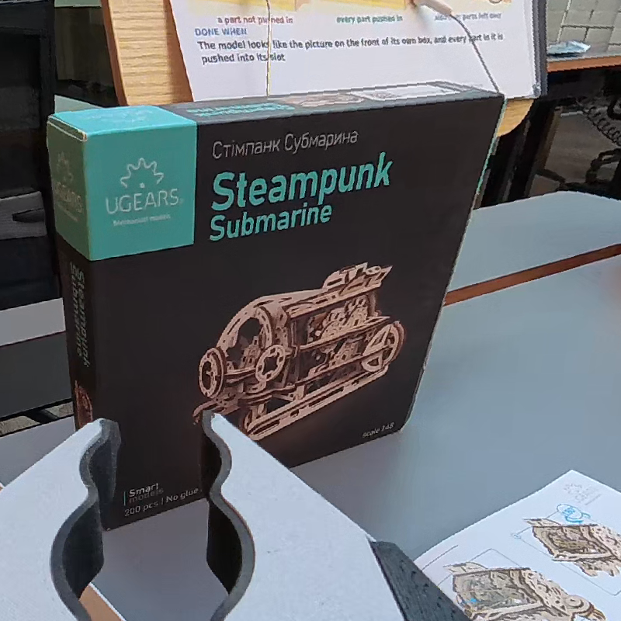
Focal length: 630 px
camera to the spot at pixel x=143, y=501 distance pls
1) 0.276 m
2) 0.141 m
1
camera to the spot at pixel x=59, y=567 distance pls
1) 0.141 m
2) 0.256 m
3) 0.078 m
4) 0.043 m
3
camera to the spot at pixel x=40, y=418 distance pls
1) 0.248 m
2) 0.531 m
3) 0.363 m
3
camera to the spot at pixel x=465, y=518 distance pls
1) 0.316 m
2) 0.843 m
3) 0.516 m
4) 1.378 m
1
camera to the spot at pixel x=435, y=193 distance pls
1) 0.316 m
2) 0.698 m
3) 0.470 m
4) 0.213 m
1
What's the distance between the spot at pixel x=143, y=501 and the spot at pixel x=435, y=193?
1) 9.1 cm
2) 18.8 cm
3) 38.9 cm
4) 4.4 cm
2
